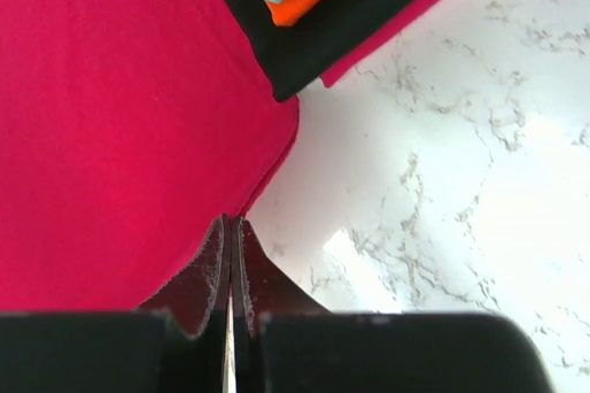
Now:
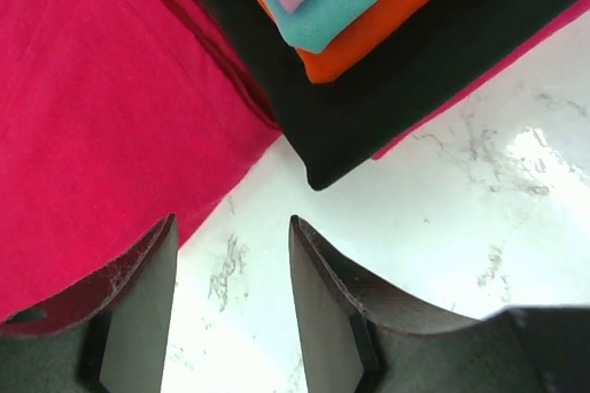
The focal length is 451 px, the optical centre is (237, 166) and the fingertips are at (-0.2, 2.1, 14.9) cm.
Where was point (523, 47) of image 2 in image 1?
[421, 3]
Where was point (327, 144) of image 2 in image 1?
[286, 69]
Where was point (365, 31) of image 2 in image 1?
out of view
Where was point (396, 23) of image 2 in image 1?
out of view
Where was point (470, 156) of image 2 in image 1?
[396, 86]
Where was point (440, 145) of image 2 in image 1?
[376, 78]
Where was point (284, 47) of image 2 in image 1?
out of view
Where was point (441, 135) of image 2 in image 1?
[377, 71]
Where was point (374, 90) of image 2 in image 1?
[317, 30]
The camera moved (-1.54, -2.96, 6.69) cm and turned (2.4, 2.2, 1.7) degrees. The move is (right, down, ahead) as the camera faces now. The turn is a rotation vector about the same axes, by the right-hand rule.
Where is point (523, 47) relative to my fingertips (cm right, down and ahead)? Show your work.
Same point in image 1: (421, 3)
Lens distortion: small
Corrected for the turn = (421, 3) rotated by (-2.4, -2.2, -1.7) degrees = (394, 21)
Shift in x = 394 - 523 = -129 px
Pixels from centre = 394 - 237 = 157 px
Depth = (focal length × move right - pixels from centre × move ahead) / shift = (451 × (-1.54) - 157 × 6.69) / (-129) = (-694.54 - 1050.33) / (-129) = -1744.87 / (-129) = 13.5 cm
Right of the camera = (x - centre x) × depth / focal length = (523 - 237) × 13.5 / 451 = 8.6 cm
Down from the camera = (y - centre y) × depth / focal length = (47 - 166) × 13.5 / 451 = -3.6 cm
From the fingertips = (right, down, depth) - fingertips = (8.6, -3.6, 13.5) - (-0.2, 2.1, 14.9) = (8.8, -5.7, -1.4) cm
Between the fingers? no
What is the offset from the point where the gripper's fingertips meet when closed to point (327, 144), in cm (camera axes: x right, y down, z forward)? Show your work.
Same point in image 1: (286, 69)
Lens distortion: small
Corrected for the turn = (286, 69) rotated by (-2.4, -2.2, -1.7) degrees = (266, 88)
Shift in x = 266 - 327 = -61 px
Pixels from centre = 266 - 237 = 29 px
Depth = (focal length × move right - pixels from centre × move ahead) / shift = (451 × (-1.54) - 29 × 6.69) / (-61) = (-694.54 - 194.01) / (-61) = -888.55 / (-61) = 14.6 cm
Right of the camera = (x - centre x) × depth / focal length = (327 - 237) × 14.6 / 451 = 2.9 cm
Down from the camera = (y - centre y) × depth / focal length = (144 - 166) × 14.6 / 451 = -0.7 cm
From the fingertips = (right, down, depth) - fingertips = (2.9, -0.7, 14.6) - (-0.2, 2.1, 14.9) = (3.1, -2.8, -0.3) cm
Between the fingers? no
